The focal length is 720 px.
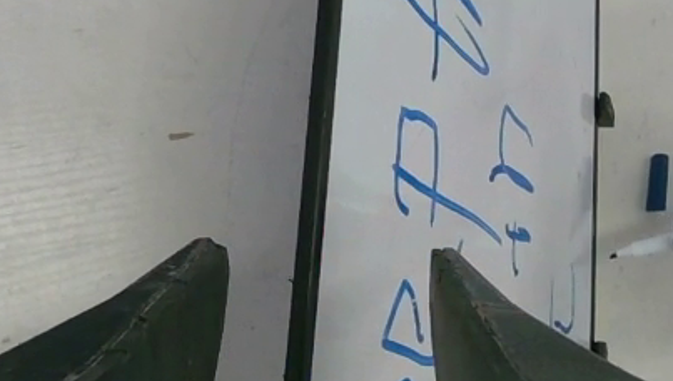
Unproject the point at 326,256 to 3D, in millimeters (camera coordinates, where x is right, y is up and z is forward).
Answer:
(-2, -17, 192)

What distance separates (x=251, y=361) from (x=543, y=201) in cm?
16.6

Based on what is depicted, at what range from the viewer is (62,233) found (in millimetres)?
338

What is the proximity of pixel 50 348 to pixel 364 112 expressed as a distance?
0.13 metres

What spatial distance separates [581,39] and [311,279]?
306mm

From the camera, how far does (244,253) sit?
1.223 ft

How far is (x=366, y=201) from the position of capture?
211 millimetres

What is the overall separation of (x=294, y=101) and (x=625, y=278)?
256mm

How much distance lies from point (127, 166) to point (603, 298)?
1.019 feet

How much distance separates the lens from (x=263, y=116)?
0.39 meters

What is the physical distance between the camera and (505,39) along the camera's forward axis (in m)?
0.31

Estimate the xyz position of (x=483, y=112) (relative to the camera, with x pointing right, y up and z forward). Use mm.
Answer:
(59, 31, 289)

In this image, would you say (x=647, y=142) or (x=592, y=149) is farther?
(x=647, y=142)

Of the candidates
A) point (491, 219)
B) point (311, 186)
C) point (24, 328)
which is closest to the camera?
point (311, 186)

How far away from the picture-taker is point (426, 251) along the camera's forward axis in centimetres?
24.4

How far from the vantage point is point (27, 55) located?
0.34 m

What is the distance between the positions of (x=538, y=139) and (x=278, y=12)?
0.16m

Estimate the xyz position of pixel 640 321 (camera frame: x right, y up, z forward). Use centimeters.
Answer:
(20.4, -8.8, 48.0)

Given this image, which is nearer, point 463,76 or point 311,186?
point 311,186

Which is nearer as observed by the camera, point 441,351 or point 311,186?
point 441,351

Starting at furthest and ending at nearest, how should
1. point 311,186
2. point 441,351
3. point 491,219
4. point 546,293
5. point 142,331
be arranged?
point 546,293
point 491,219
point 311,186
point 441,351
point 142,331

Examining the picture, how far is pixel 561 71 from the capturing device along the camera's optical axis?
387mm

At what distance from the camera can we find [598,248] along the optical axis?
47.0 cm
